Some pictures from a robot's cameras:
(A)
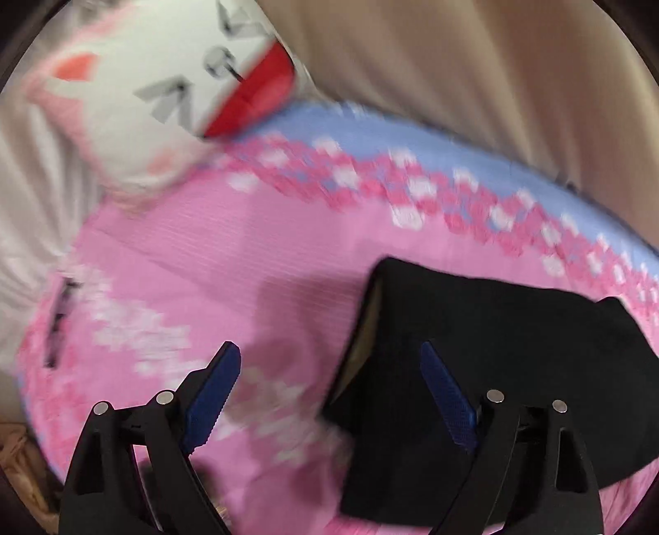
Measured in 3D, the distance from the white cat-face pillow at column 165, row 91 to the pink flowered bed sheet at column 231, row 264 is 23 cm.
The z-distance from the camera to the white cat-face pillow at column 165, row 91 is 19 cm.
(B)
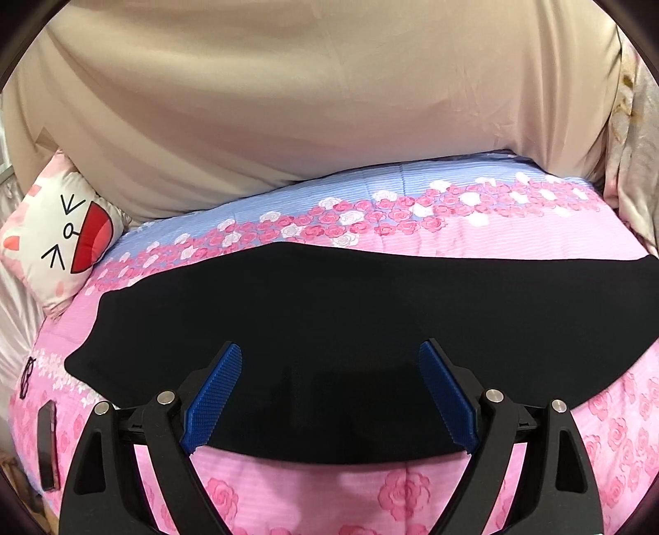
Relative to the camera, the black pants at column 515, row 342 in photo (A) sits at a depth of 16 cm.
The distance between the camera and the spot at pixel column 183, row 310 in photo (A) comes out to 20 cm.
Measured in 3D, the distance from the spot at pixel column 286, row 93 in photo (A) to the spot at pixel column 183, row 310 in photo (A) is 34 cm.
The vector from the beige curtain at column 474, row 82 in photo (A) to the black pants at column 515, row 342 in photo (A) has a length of 30 cm.
